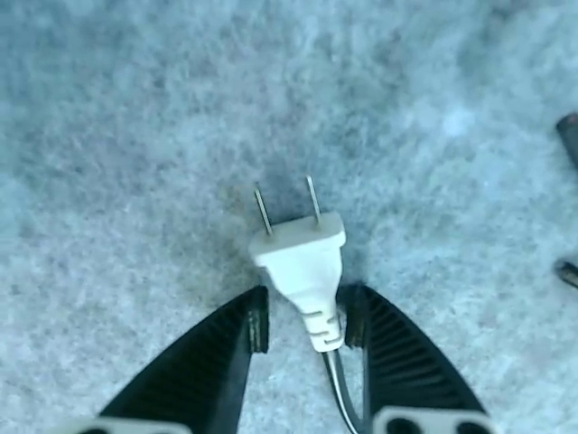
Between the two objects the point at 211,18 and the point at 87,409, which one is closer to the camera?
the point at 211,18

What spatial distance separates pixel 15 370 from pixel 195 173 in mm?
95

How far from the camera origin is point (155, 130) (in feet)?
0.341

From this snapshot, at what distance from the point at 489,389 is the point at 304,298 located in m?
0.085

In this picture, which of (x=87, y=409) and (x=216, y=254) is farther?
(x=87, y=409)

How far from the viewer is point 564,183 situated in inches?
4.51

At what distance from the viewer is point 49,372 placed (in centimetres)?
13.6

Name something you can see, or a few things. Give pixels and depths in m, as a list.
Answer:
- white two-prong plug (298, 248): 0.102 m

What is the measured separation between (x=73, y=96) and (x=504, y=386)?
0.537ft

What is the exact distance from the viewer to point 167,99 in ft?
0.331

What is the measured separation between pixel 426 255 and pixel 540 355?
0.199 ft

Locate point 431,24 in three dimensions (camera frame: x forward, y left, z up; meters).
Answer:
(0.096, -0.031, 0.045)

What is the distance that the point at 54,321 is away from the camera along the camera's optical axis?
0.418 ft

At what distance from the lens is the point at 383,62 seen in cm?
9.9

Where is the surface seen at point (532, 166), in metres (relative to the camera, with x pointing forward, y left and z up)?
(0.112, -0.064, 0.014)

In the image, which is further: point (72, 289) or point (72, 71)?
point (72, 289)

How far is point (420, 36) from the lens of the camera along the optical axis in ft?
0.318

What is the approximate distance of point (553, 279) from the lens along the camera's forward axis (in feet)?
0.420
